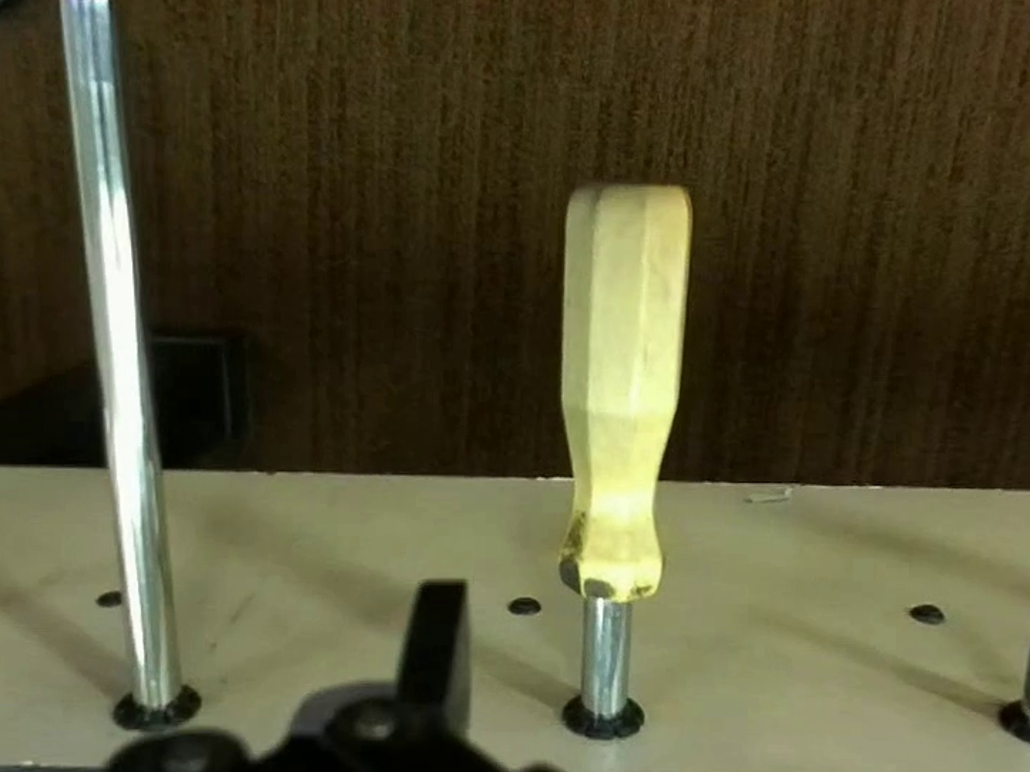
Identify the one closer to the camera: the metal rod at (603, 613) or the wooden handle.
the wooden handle
